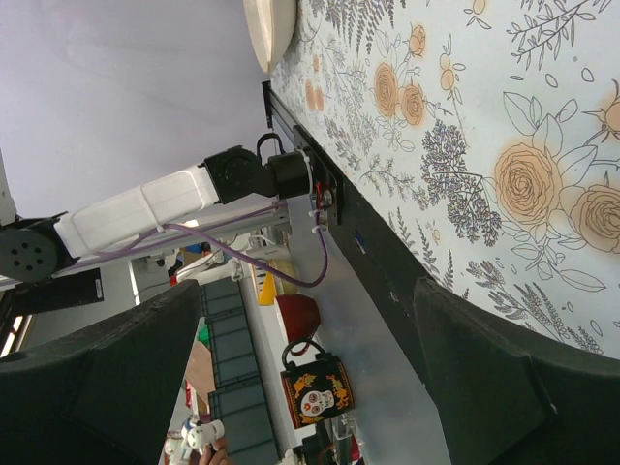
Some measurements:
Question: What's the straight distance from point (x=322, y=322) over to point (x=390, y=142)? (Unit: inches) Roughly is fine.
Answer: 22

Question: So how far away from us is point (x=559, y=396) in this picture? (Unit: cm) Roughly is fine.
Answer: 6

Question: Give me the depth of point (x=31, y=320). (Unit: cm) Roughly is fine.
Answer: 341

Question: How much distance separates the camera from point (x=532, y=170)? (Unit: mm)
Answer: 173

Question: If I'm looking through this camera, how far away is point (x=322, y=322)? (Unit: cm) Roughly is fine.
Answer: 79

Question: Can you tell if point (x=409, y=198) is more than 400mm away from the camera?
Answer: no

